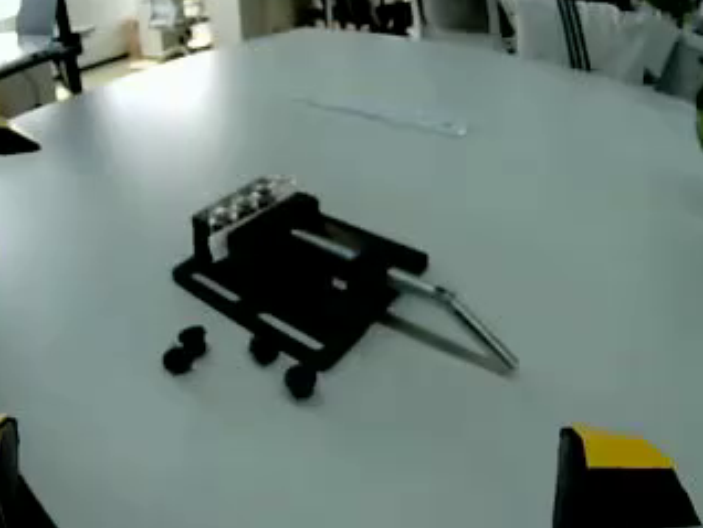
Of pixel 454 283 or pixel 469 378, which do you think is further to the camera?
pixel 454 283

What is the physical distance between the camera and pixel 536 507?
0.21 m

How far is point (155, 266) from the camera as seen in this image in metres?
0.36

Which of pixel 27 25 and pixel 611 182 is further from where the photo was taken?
pixel 27 25

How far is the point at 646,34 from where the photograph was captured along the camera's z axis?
2.848 ft

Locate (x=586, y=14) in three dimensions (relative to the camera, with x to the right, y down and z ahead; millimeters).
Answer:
(603, -574, 927)

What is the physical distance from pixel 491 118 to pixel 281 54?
57.2cm

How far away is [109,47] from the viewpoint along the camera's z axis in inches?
165.21

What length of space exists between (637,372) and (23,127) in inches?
35.95

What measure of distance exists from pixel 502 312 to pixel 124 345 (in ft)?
0.87

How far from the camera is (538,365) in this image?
0.29m

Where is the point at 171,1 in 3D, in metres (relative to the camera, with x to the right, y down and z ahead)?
(-1.712, -2.577, 3.840)

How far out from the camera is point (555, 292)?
1.139ft

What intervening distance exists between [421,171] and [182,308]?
0.30 meters

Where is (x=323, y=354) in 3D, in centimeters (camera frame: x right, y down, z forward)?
(-1.6, 5.7, 29.1)

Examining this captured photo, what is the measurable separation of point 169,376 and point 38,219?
278 mm

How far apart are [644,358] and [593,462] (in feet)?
0.81

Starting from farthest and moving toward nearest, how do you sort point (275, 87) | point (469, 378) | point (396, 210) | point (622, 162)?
point (275, 87), point (622, 162), point (396, 210), point (469, 378)

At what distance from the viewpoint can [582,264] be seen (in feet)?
1.23

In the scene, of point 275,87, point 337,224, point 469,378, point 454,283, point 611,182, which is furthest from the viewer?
point 275,87

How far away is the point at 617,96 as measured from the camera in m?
0.81

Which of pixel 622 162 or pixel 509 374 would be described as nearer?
pixel 509 374

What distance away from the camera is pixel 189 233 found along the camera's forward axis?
403mm
